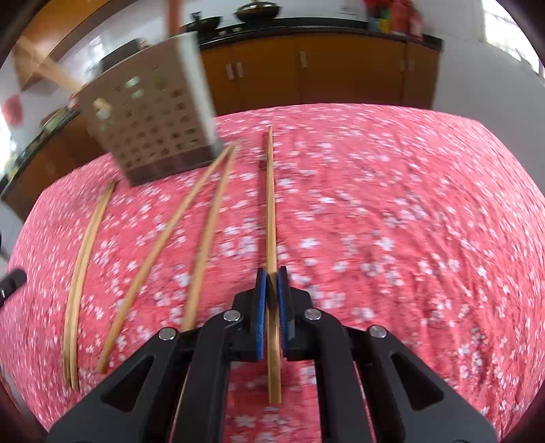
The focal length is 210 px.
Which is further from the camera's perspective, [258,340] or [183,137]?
[183,137]

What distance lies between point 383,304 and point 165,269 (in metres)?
0.154

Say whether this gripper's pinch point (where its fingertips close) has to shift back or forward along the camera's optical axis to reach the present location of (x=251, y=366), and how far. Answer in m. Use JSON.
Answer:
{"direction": "back", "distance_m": 0.032}

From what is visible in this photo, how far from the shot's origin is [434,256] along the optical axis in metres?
0.119

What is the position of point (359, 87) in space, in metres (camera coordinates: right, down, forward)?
(0.594, -0.906, 1.124)

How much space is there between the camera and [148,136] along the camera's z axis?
0.575ft

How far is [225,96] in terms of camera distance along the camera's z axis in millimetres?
1116

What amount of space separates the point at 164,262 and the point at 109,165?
270mm

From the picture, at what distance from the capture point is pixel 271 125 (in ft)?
0.843

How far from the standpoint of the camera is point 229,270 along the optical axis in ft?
0.450

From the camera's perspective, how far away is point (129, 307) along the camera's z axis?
0.406 ft

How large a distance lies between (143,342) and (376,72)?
1621mm

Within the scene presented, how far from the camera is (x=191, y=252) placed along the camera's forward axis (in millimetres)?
150

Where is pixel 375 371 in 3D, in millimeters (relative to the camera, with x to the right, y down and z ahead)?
(34, 49, 49)

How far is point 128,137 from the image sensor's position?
0.556ft

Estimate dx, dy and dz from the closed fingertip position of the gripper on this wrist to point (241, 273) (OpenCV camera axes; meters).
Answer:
(-0.021, -0.002, 0.005)

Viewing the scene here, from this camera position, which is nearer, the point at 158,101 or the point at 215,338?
the point at 215,338

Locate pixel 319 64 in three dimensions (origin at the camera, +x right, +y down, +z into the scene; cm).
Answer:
(28.9, -96.0, 99.6)

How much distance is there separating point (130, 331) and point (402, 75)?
176.6 centimetres

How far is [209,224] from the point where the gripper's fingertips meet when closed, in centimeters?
6.9

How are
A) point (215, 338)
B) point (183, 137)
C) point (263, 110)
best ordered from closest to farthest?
point (215, 338)
point (183, 137)
point (263, 110)

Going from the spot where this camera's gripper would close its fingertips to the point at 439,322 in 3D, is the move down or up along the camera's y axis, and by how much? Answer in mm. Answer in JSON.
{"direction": "down", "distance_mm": 28}

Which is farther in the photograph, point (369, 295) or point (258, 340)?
point (369, 295)

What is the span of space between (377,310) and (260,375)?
0.077 m

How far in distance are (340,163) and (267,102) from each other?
48.15 inches

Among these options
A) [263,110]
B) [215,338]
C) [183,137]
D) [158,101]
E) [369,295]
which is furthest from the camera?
[263,110]

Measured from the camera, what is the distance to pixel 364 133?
228mm
